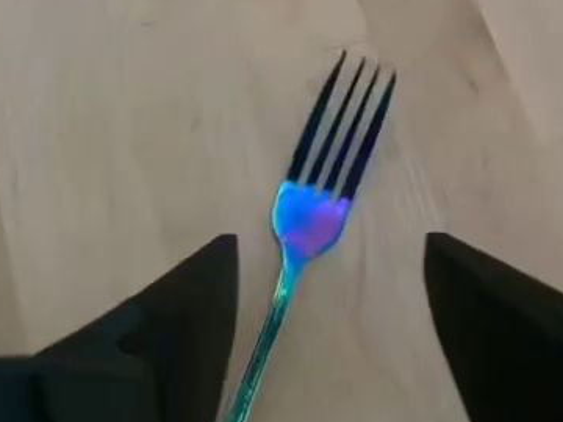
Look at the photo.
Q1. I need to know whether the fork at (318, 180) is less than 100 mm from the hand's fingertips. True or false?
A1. True.

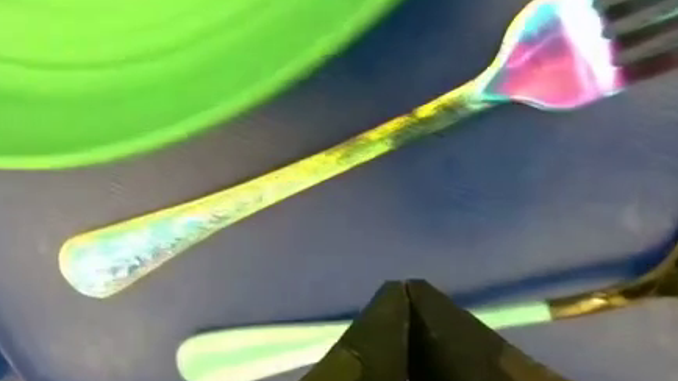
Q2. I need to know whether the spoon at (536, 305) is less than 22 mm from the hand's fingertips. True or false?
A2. False.

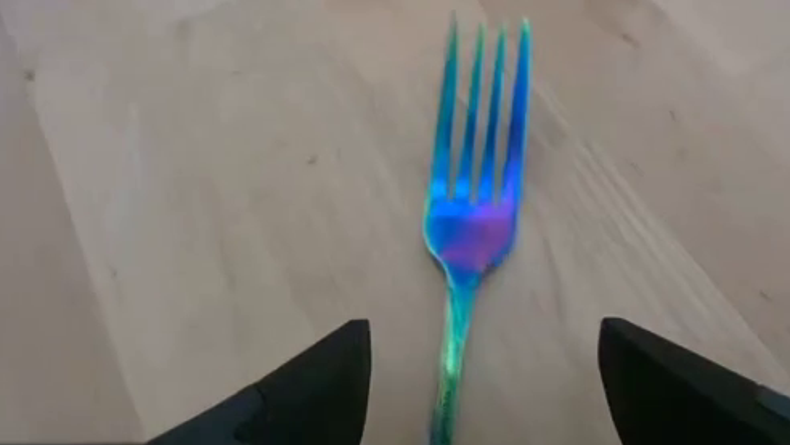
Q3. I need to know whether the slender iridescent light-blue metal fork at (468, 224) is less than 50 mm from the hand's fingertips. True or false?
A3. True.

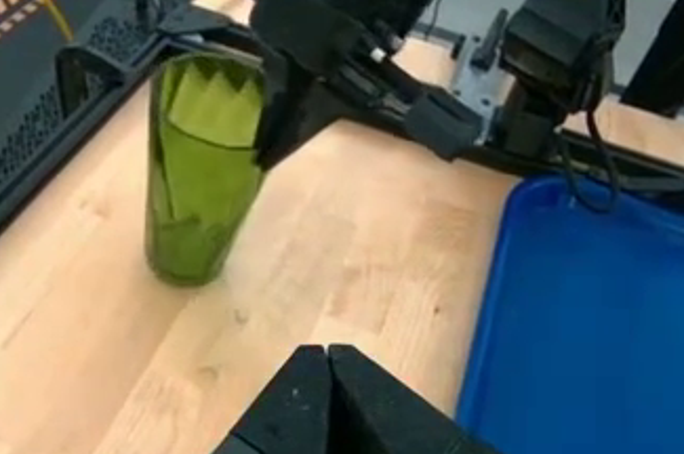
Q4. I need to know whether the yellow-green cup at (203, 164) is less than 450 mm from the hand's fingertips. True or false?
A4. True.

